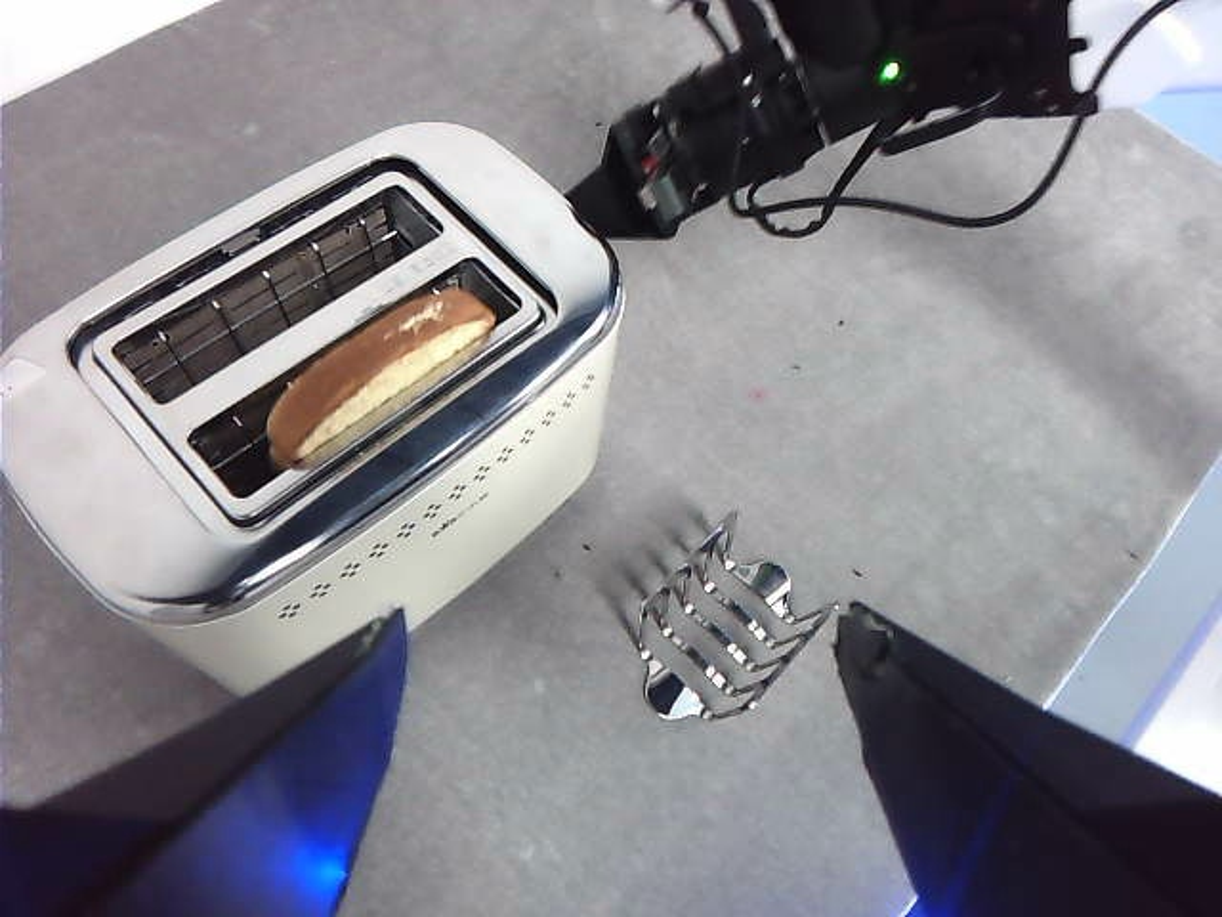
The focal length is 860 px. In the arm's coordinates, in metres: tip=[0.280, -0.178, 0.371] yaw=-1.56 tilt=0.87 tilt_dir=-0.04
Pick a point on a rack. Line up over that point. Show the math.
Rack: at (722, 619)
Spot straight below the gripper: (581, 858)
Gap right in the picture ≈ 0.080 m
Gap up in the picture ≈ 0.127 m
Picture right, in the arm's axes = (cos(yaw), sin(yaw)) = (cos(-1.56), sin(-1.56)) = (0.011, -1.000)
Picture up, in the arm's axes = (-sin(yaw), cos(yaw)) = (1.000, 0.011)
Move = gap right · picture right + gap up · picture up = 0.080 · (0.011, -1.000) + 0.127 · (1.000, 0.011) = (0.128, -0.079) m
Goal = tip + move = (0.280, -0.178) + (0.128, -0.079) = (0.408, -0.257) m
Length of the move = √(0.128² + (-0.079)²) = 0.150 m
Lined up before moving (within 0.02 m)? 0.150 ≥ 0.02, so no
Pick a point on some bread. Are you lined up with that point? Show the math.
Bread: at (384, 375)
Spot straight below the gripper: (581, 858)
Gap right in the picture ≈ -0.082 m
Gap up in the picture ≈ 0.151 m
Picture right, in the arm's axes = (cos(yaw), sin(yaw)) = (cos(-1.56), sin(-1.56)) = (0.011, -1.000)
Picture up, in the arm's axes = (-sin(yaw), cos(yaw)) = (1.000, 0.011)
Move = gap right · picture right + gap up · picture up = -0.082 · (0.011, -1.000) + 0.151 · (1.000, 0.011) = (0.150, 0.084) m
Goal = tip + move = (0.280, -0.178) + (0.150, 0.084) = (0.430, -0.094) m
Length of the move = √(0.150² + 0.084²) = 0.172 m
Lined up (within 0.02 m)? 0.172 ≥ 0.02, so no
